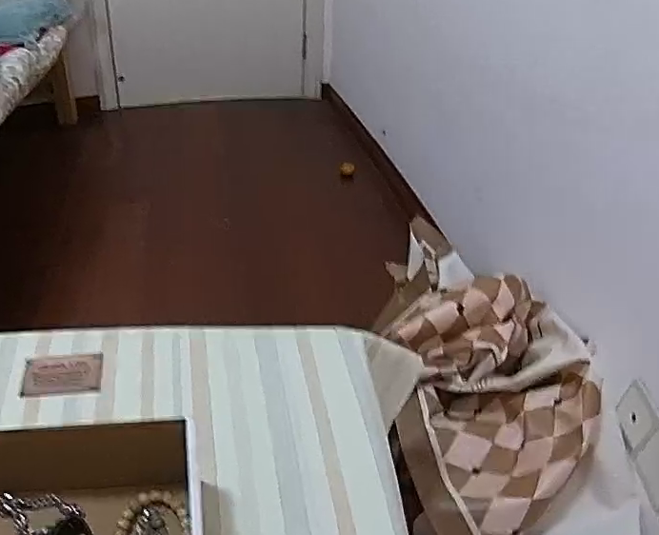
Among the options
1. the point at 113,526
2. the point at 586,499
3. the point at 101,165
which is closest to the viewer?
the point at 113,526

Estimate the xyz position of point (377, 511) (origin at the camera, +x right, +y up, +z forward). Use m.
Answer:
(0.039, -0.174, 0.401)

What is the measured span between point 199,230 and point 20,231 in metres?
0.522

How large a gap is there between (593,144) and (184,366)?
2.382ft

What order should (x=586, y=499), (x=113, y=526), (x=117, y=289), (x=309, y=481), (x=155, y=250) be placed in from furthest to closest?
(x=155, y=250)
(x=117, y=289)
(x=586, y=499)
(x=309, y=481)
(x=113, y=526)

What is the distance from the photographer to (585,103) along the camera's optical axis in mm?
872

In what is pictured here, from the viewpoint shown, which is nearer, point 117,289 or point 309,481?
point 309,481

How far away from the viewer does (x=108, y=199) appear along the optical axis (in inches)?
66.21

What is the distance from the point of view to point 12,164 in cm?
190.1

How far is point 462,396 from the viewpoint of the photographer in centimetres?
89.0

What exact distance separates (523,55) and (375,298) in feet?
2.156

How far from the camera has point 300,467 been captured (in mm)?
425

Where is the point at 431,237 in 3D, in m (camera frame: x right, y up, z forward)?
(0.202, 0.065, 1.157)

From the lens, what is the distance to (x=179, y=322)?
123.8 centimetres

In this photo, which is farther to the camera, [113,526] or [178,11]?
[178,11]

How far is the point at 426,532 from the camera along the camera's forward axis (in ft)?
2.590

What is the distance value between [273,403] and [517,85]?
871 millimetres

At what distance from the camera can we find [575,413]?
746 mm

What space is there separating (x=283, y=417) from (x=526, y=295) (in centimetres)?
60.8

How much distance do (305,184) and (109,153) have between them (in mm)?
719

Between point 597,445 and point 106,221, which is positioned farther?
point 106,221

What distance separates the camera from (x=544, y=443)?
29.53 inches

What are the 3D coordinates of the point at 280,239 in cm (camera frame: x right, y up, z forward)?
(-12.6, 7.4, 154.9)
